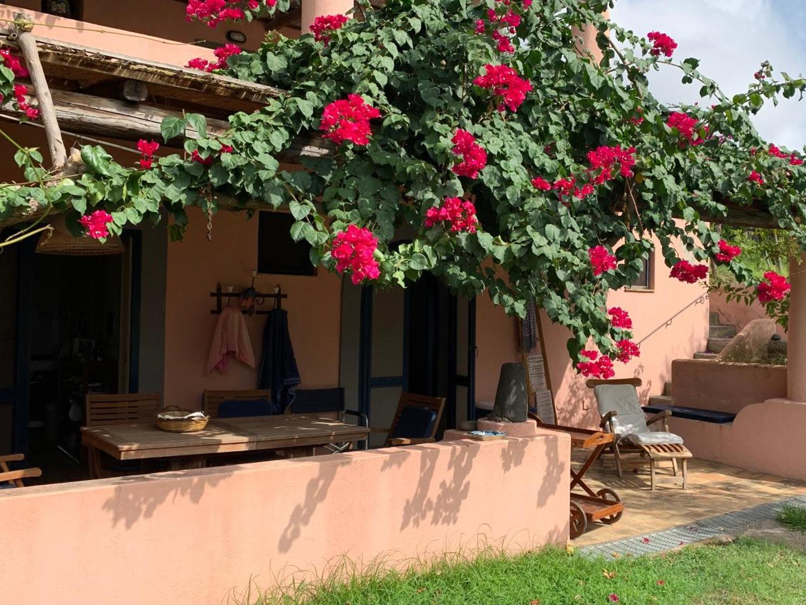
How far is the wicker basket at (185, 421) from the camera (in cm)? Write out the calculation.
Endpoints: (156, 417), (207, 423)
Real size ~ 33.3 cm
Size in the image = sqrt((207 - 156)**2 + (423 - 417)**2) = 51 px
Focal length ~ 790 px
Distance = focal length * real size / size in the image = 790 * 33.3 / 51 = 515.8 cm
